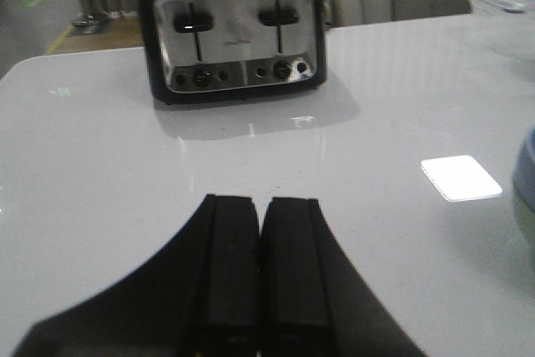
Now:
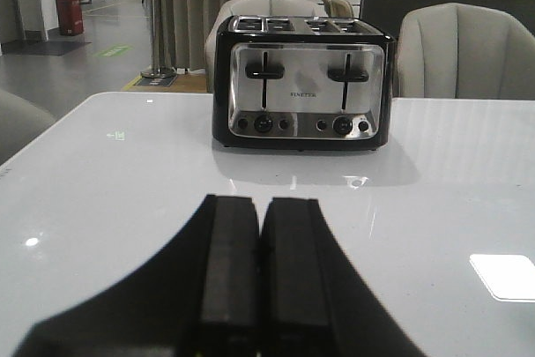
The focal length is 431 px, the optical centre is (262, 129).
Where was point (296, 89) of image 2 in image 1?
[229, 38]
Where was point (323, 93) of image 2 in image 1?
[258, 39]
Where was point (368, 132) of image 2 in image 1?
[307, 73]
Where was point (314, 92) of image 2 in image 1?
[248, 38]
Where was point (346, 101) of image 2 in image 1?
[282, 44]
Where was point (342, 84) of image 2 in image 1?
[274, 27]
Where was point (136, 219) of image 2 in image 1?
[84, 196]
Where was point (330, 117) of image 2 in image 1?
[268, 62]
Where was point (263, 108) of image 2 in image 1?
[199, 62]
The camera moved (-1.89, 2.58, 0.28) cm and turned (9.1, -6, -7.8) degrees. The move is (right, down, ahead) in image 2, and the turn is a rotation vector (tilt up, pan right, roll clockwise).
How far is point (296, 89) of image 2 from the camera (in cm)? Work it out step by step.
Match in image 1: (229, 38)
Lens distortion: small
Without the rotation = (229, 38) rotated by (-9.1, 6, 7.8) degrees = (282, 107)
Shift in y = 107 - 89 = 18 px
Pixels from centre = 107 - 129 = -22 px
Depth = (focal length * move down - pixels from centre * move ahead) / shift = (431 * 2.58 - (-22) * 0.28) / 18 = (1111.98 - (-6.16)) / 18 = 1118.14 / 18 = 62.1 cm
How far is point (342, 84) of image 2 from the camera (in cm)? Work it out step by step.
Match in image 1: (274, 27)
Lens distortion: small
Without the rotation = (274, 27) rotated by (-9.1, 6, 7.8) degrees = (328, 102)
Shift in y = 102 - 84 = 18 px
Pixels from centre = 102 - 129 = -27 px
Depth = (focal length * move down - pixels from centre * move ahead) / shift = (431 * 2.58 - (-27) * 0.28) / 18 = (1111.98 - (-7.56)) / 18 = 1119.54 / 18 = 62.2 cm
